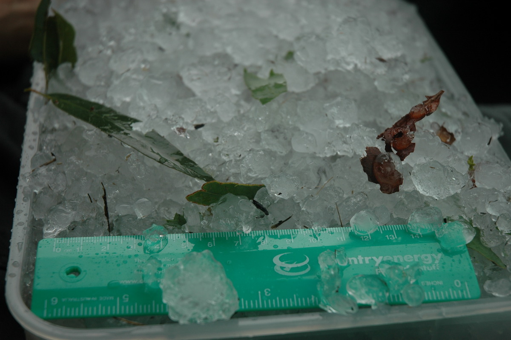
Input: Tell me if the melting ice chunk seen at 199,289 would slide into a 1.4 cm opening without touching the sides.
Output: No
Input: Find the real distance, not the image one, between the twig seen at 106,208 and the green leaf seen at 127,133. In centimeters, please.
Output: 3 cm
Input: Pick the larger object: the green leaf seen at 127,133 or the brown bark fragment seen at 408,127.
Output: The green leaf
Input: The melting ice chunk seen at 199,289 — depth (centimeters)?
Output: 22 cm
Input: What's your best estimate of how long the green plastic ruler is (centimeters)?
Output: 17 cm
